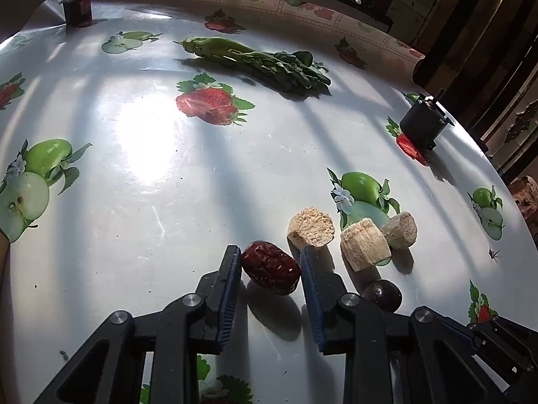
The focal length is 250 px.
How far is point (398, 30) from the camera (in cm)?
99.9
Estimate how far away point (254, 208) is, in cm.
16.1
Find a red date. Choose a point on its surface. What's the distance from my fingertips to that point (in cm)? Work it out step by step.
Where the fingertips would meet: at (270, 252), depth ≈ 13.1 cm
Red date: at (268, 266), depth ≈ 11.6 cm
Ahead = object depth − fingertip depth = 11.6 − 13.1 = -1.5 cm
Right of the fingertips ≈ -0.1 cm
Down from the fingertips ≈ 0.3 cm
Straight-line distance = √(ahead² + right² + down²) = √((-1.5)² + (-0.1)² + 0.3²) = 1.5 cm
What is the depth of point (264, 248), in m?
0.121
